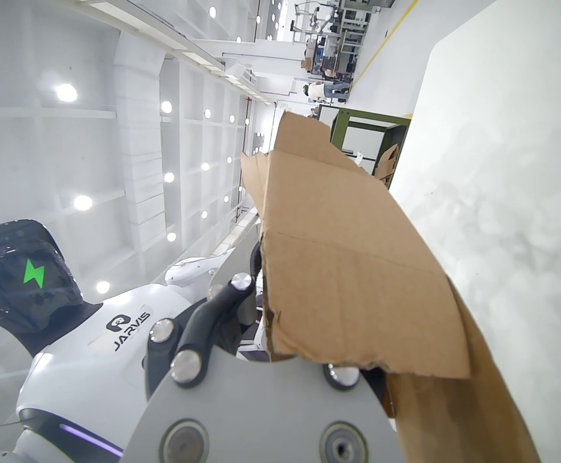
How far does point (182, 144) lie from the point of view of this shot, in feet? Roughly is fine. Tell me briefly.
About 16 ft from the camera.
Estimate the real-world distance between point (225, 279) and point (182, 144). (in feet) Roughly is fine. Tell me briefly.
Looks like 19 ft.
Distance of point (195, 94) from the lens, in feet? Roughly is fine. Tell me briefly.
Maybe 17 ft.
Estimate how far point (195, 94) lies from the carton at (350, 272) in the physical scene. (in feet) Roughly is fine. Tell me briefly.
About 21 ft.
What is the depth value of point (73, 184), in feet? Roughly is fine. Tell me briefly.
That's 11 ft.
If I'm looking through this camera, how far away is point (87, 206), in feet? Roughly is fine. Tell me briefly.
Maybe 12 ft.
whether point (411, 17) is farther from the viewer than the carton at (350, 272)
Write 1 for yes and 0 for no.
1
